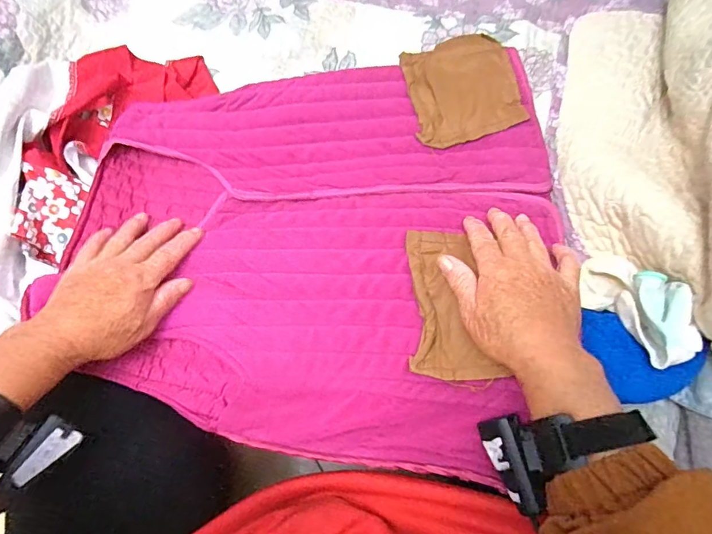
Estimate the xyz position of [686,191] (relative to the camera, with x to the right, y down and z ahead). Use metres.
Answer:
(0.291, -0.066, 0.416)

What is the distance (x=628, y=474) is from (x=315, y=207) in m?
0.334

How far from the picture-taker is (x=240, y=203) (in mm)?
466

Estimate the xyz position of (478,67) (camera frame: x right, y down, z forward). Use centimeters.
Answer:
(13.6, -22.4, 51.4)

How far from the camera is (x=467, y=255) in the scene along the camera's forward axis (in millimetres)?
434

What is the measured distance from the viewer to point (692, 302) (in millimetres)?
361

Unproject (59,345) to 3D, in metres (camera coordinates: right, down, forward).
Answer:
(-0.226, 0.060, 0.330)

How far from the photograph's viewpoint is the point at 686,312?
0.362m

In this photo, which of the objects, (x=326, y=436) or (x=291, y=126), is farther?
(x=291, y=126)

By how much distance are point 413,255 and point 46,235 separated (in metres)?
0.362

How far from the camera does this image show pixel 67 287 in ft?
1.229

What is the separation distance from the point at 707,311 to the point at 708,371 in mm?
68

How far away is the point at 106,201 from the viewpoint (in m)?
0.466

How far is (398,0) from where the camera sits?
0.609 m

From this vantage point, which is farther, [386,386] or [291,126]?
[291,126]

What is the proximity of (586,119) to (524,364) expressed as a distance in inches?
12.33

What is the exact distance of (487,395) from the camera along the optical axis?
1.282 feet

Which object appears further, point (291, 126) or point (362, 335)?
point (291, 126)

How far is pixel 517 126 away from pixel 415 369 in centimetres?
28.9

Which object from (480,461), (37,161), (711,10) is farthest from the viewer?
(711,10)

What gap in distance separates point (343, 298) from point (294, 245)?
0.077 m

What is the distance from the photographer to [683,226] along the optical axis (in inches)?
14.91

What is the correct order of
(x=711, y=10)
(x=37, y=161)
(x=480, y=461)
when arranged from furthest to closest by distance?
1. (x=711, y=10)
2. (x=37, y=161)
3. (x=480, y=461)
